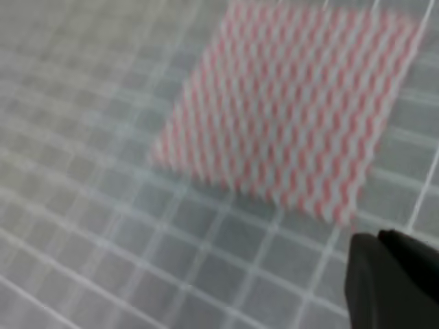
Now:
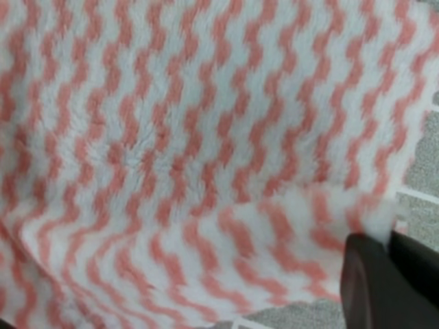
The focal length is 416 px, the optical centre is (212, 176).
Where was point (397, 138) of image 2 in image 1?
[402, 49]
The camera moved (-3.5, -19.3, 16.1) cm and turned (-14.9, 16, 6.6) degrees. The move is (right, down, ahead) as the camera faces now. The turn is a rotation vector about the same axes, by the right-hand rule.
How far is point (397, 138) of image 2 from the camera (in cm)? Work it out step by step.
Same point in image 1: (402, 49)
Lens distortion: small
Without the rotation = (402, 49) rotated by (14.9, -16, -6.6) degrees = (266, -82)
Shift in y = -82 - 138 = -220 px
Pixels from centre = -82 - 176 = -258 px
Depth = (focal length × move down - pixels from centre × move ahead) / shift = (416 × (-19.3) - (-258) × 16.1) / (-220) = (-8028.8 - (-4153.8)) / (-220) = -3875 / (-220) = 17.6 cm
